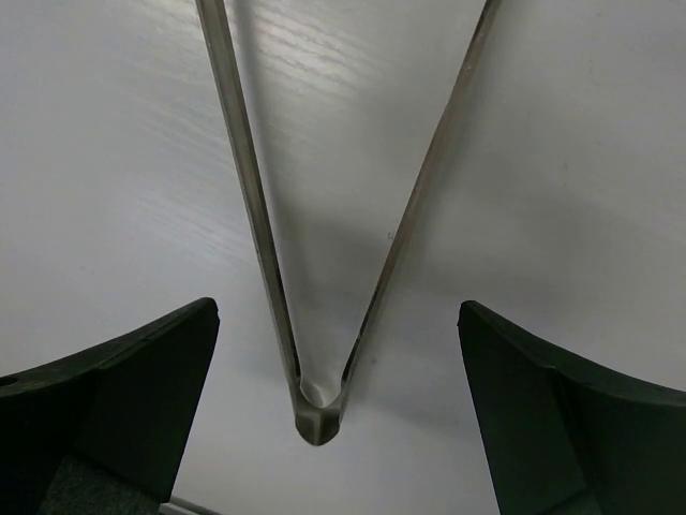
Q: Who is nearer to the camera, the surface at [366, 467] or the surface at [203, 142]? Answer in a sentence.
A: Looking at the surface at [366, 467] and the surface at [203, 142], the camera sits closer to the surface at [203, 142].
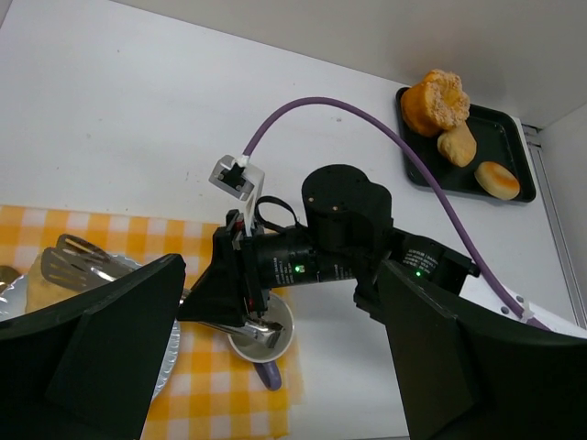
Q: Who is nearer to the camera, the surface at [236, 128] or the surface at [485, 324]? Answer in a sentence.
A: Looking at the surface at [236, 128] and the surface at [485, 324], the camera sits closer to the surface at [485, 324].
